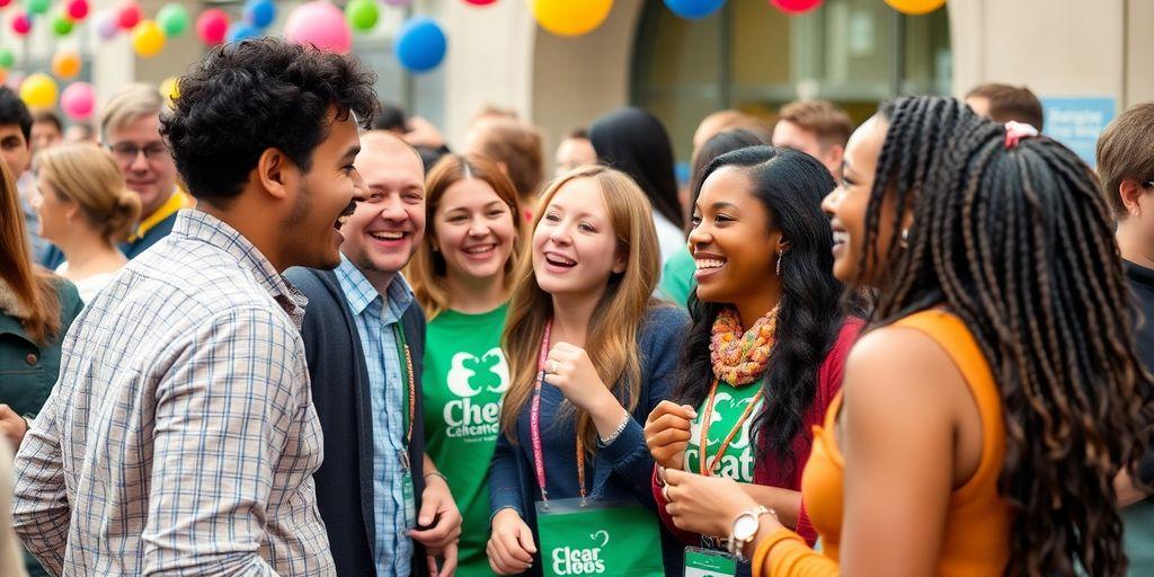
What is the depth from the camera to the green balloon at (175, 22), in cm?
1034.4
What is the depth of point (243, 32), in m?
9.633
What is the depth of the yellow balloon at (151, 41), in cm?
993.8
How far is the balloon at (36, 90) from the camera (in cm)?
1037.5
